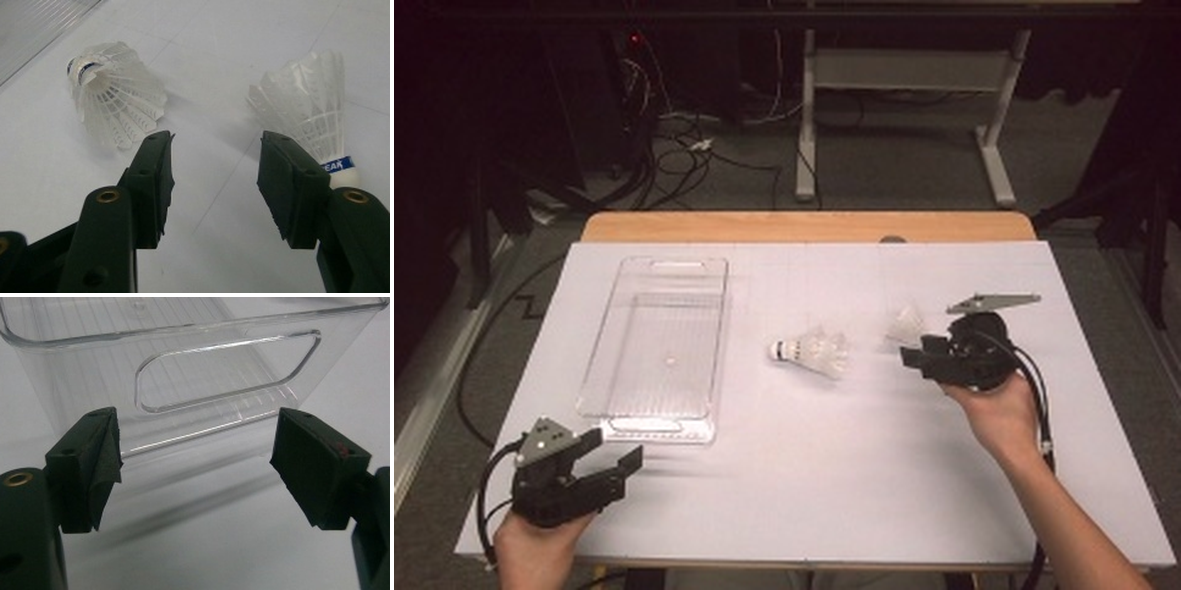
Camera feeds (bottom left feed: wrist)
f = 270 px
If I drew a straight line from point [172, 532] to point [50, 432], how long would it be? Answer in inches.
3.4 in.
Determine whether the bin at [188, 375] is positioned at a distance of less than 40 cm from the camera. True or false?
True.
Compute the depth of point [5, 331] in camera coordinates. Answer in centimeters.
6.7 cm.
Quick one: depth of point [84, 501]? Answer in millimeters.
74 mm.
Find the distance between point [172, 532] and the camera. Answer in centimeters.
13.1 cm.
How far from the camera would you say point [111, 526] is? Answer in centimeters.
12.7 cm.
